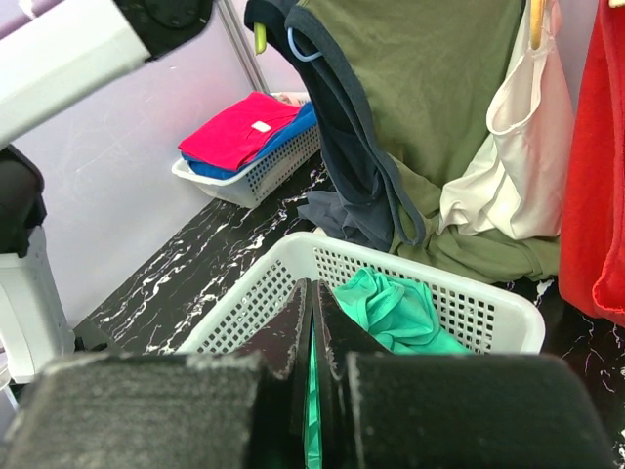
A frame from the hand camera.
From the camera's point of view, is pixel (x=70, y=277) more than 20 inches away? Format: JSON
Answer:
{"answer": true}
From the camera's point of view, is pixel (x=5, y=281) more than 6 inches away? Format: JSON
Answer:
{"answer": true}
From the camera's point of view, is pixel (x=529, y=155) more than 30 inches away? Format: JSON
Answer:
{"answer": false}
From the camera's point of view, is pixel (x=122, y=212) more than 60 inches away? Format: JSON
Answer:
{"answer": false}
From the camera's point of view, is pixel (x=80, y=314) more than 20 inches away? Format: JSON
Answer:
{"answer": true}
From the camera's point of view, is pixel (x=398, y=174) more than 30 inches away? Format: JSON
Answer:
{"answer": false}
